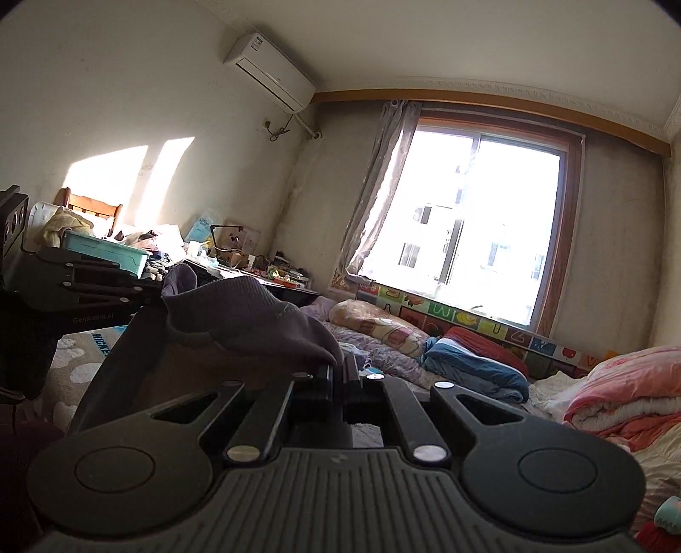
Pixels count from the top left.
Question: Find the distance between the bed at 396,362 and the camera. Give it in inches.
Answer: 60in.

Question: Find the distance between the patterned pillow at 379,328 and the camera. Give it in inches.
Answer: 67in.

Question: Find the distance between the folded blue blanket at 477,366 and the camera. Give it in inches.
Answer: 54in.

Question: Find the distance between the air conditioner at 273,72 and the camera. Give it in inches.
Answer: 78in.

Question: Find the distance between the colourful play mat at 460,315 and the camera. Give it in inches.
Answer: 72in.

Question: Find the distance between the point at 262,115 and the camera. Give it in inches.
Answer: 88in.

